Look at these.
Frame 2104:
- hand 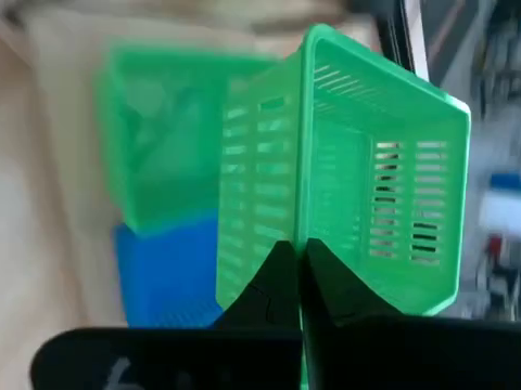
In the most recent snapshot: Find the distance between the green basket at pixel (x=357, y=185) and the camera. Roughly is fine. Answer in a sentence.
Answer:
The range from the camera to the green basket at pixel (x=357, y=185) is 9 inches.
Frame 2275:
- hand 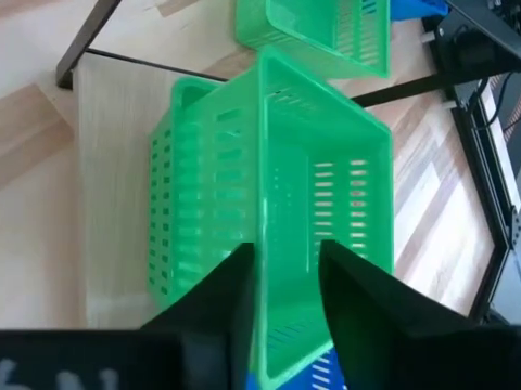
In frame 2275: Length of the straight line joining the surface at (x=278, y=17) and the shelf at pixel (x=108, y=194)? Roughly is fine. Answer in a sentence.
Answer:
The distance of the surface at (x=278, y=17) from the shelf at pixel (x=108, y=194) is about 9 inches.
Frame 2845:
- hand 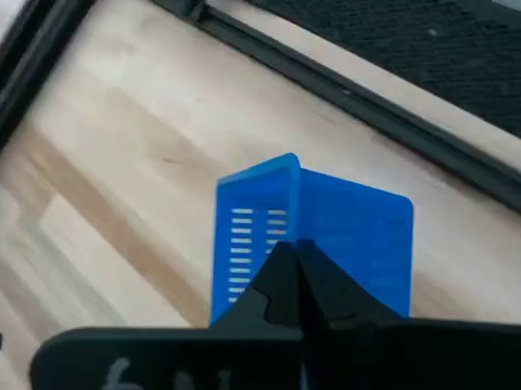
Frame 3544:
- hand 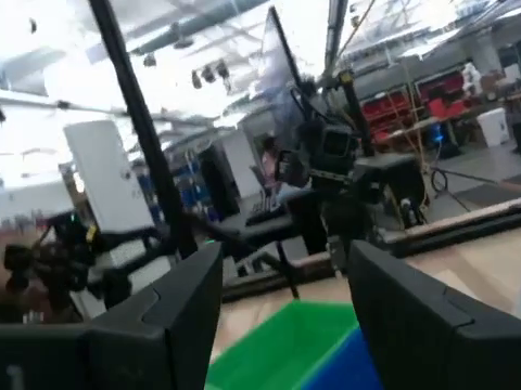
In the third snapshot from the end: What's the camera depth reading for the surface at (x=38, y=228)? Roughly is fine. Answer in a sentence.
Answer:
The camera is separated from the surface at (x=38, y=228) by 8 inches.
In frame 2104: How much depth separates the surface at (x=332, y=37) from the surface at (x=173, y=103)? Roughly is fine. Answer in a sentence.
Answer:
The range offset of the surface at (x=173, y=103) beyond the surface at (x=332, y=37) is 7 inches.
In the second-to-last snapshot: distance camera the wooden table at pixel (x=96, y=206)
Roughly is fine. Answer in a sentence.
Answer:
The camera sees the wooden table at pixel (x=96, y=206) at a depth of 14 inches.
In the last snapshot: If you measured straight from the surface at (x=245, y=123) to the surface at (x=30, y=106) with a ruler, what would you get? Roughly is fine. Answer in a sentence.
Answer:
The direct distance between the surface at (x=245, y=123) and the surface at (x=30, y=106) works out to 92 inches.
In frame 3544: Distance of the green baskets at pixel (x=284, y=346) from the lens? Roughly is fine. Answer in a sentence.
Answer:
The green baskets at pixel (x=284, y=346) appears at a camera distance of 16 inches.
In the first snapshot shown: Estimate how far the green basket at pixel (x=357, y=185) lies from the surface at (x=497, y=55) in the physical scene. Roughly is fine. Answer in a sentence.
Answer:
The distance from the surface at (x=497, y=55) to the green basket at pixel (x=357, y=185) is 191 inches.
